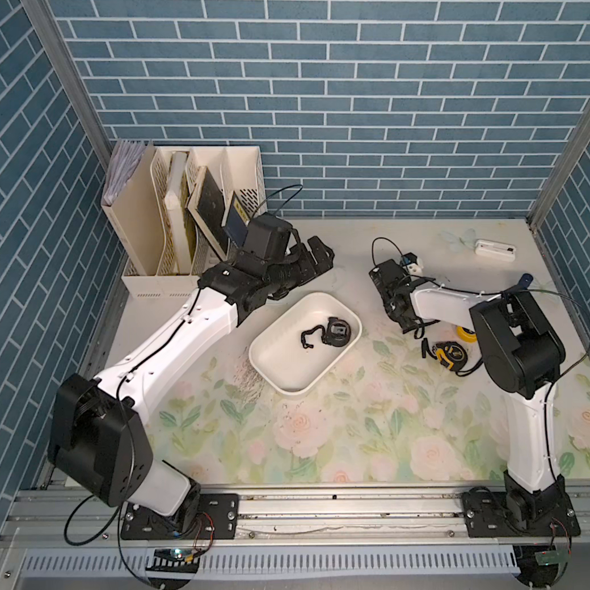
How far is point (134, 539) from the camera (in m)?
0.727
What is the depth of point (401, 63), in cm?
91.8
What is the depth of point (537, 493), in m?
0.642
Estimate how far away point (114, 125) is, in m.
1.028
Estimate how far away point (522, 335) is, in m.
0.593
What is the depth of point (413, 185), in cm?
117.8
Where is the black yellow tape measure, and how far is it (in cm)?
(451, 354), 92.4 cm
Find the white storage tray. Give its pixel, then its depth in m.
(299, 348), 0.964 m
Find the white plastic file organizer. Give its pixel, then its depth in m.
(205, 197), 1.011 m
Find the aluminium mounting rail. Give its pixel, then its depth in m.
(270, 517), 0.766 m
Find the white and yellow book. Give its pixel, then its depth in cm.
(178, 203), 89.9 cm
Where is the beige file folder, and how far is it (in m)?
(130, 201), 0.878 m
